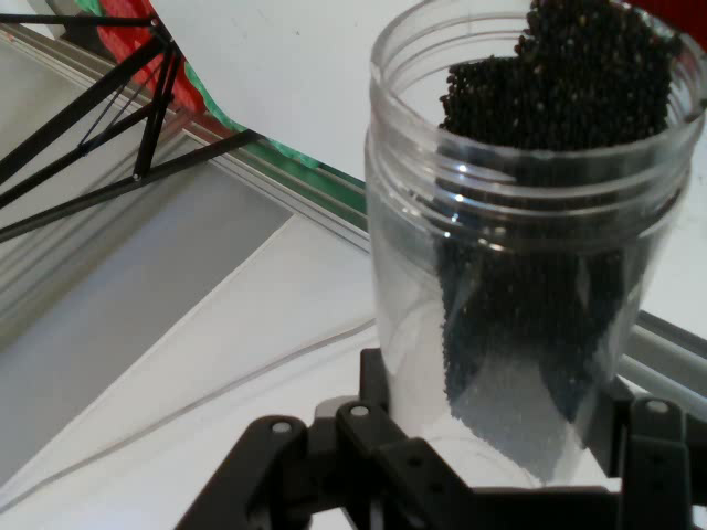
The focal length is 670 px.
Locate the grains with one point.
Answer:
(554, 99)

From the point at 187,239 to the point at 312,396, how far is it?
15.01 inches

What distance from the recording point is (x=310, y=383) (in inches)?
30.04

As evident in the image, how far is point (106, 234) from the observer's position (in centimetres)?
108.9

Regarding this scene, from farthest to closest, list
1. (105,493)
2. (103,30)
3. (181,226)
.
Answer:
(103,30) → (181,226) → (105,493)

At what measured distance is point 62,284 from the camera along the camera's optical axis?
1.051 meters

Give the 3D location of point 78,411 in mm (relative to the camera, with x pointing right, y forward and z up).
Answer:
(-354, 869, -190)

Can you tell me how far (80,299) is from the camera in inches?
39.84

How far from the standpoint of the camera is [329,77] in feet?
1.719

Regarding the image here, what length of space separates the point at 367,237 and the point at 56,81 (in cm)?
102.0

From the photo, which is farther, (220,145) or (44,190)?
(44,190)

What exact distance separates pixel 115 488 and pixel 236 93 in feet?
1.531

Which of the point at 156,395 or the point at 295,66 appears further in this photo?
the point at 156,395

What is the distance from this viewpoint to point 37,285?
1.073 metres

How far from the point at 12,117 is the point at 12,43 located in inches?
10.51

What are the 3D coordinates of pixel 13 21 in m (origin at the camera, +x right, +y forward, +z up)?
(-0.424, 0.839, 0.303)

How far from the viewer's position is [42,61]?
58.94 inches

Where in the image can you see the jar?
(520, 254)

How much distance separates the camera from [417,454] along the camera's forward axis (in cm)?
11.5
